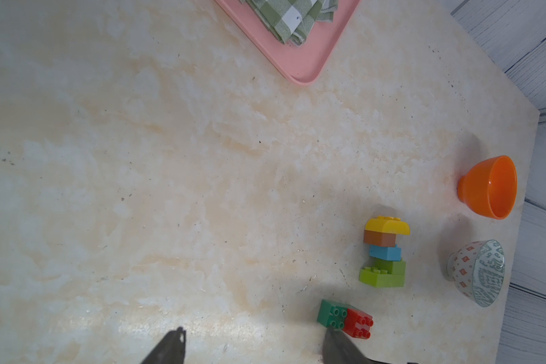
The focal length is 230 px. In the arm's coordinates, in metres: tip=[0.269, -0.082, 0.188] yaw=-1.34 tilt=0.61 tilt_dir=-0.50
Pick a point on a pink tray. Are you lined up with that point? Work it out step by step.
Pink tray: at (299, 63)
Going straight down, the gripper lands at: (181, 252)
Offset right in the image: about 0.146 m
Offset up in the image: about 0.216 m
Image right, in the arm's axes = (cos(yaw), sin(yaw)) = (cos(-1.34), sin(-1.34)) = (0.229, -0.973)
Image up, in the arm's axes = (-sin(yaw), cos(yaw)) = (0.973, 0.229)
Move = offset right * image right + offset up * image up = 0.146 * (0.229, -0.973) + 0.216 * (0.973, 0.229) = (0.244, -0.093) m
Goal = tip + move = (0.269, -0.082) + (0.244, -0.093) = (0.513, -0.175) m
Length of the move = sqrt(0.244^2 + (-0.093)^2) = 0.261 m
Lined up (within 0.02 m)? 0.261 >= 0.02, so no
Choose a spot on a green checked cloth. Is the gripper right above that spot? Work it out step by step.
Green checked cloth: at (287, 9)
Going straight down, the gripper lands at: (181, 252)
Offset right in the image: about 0.119 m
Offset up in the image: about 0.263 m
Image right, in the arm's axes = (cos(yaw), sin(yaw)) = (cos(-1.34), sin(-1.34)) = (0.229, -0.973)
Image up, in the arm's axes = (-sin(yaw), cos(yaw)) = (0.973, 0.229)
Move = offset right * image right + offset up * image up = 0.119 * (0.229, -0.973) + 0.263 * (0.973, 0.229) = (0.283, -0.056) m
Goal = tip + move = (0.269, -0.082) + (0.283, -0.056) = (0.552, -0.138) m
Length of the move = sqrt(0.283^2 + (-0.056)^2) = 0.288 m
Lined up (within 0.02 m)? 0.288 >= 0.02, so no
